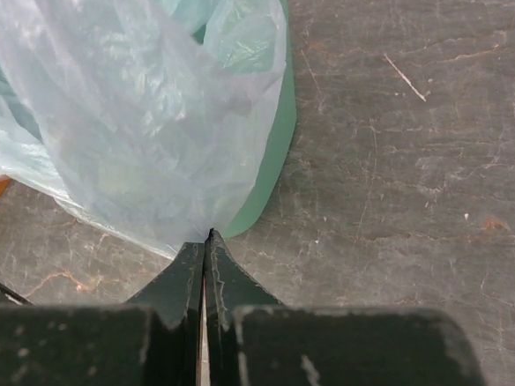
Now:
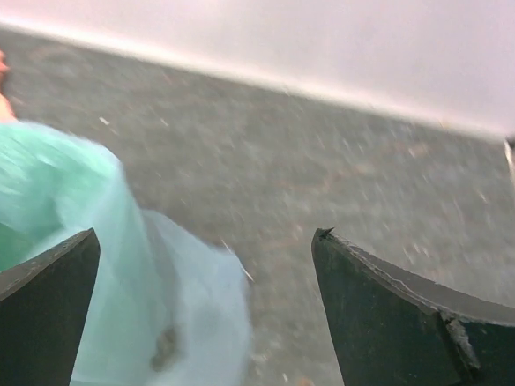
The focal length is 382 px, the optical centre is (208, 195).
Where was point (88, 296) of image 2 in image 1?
on the gripper
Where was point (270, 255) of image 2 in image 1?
[454, 70]
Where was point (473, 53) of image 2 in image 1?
out of view
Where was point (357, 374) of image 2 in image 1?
on the gripper
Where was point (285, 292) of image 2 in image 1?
[473, 115]
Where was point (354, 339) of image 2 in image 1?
on the gripper
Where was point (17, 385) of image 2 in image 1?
on the gripper
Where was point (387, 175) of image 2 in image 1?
out of view
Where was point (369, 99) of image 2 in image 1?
out of view
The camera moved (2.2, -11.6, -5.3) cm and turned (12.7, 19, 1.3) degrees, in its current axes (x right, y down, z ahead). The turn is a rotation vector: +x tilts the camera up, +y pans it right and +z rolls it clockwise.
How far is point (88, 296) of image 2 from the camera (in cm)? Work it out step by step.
Match in image 1: it moves with the camera, so can't triangulate
Depth by eye ~ 13.6 cm
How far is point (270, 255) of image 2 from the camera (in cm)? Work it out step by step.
Match in image 1: (454, 70)
Lens distortion: small
Without the rotation = (454, 70) rotated by (-12.7, -19, -1.3) degrees = (294, 166)
Parallax in y = 166 - 255 = -89 px
Pixels from centre = 166 - 195 = -29 px
Depth = (focal length * move down - pixels from centre * move ahead) / parallax = (382 * (-11.6) - (-29) * (-5.3)) / (-89) = (-4431.2 - 153.7) / (-89) = -4584.9 / (-89) = 51.5 cm
